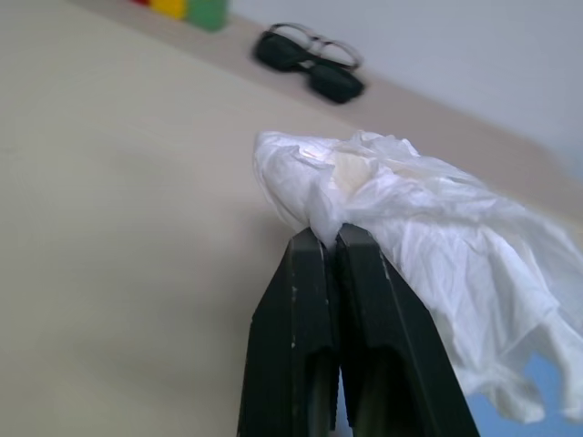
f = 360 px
Distance of the crumpled white tissue at x=410, y=201 from the lens, in centimeters? Answer: 10.4cm.
If I drew a straight line from the crumpled white tissue at x=410, y=201 to the surface at x=255, y=154, how long would it be, in centimeters? Answer: 5.0cm.
Pick the farther one: the surface at x=412, y=299 or the surface at x=388, y=218. Answer: The surface at x=388, y=218.
Calculate the distance from the surface at x=519, y=266 to the surface at x=388, y=218. (in centimeters) Answer: 3.7cm.
What depth would a depth sensor at the camera report for the surface at x=519, y=266, in centimeters? Answer: 9.6cm.
What's the range from the camera to the surface at x=453, y=272, in centimeters? Answer: 9.4cm.
In this picture, how far from the camera is the surface at x=483, y=232, in centimeters? Answer: 10.1cm.
